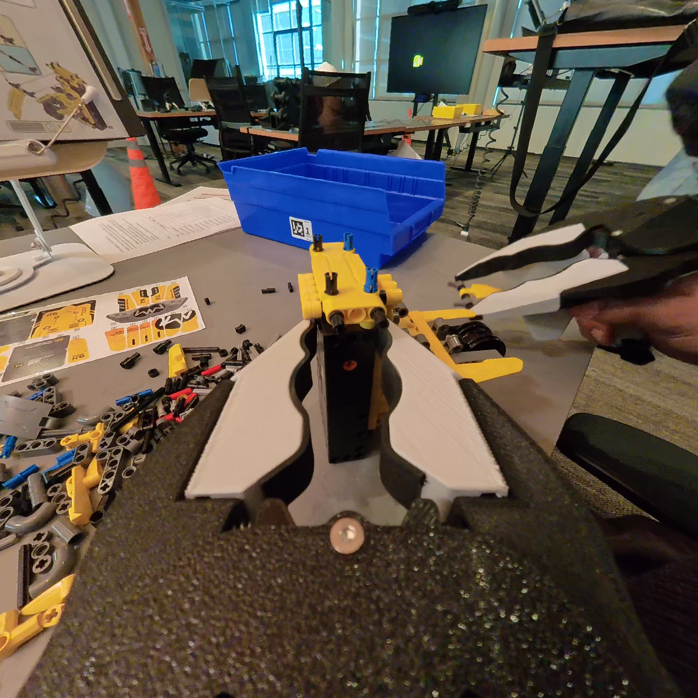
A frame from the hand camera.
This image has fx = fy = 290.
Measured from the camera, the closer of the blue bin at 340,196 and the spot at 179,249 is the blue bin at 340,196.
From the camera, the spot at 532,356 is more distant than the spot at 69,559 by 12.8 cm.
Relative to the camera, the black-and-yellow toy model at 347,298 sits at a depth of 12.2 cm.
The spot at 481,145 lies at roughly 495.3 cm from the camera.
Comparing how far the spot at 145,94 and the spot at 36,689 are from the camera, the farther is the spot at 145,94.
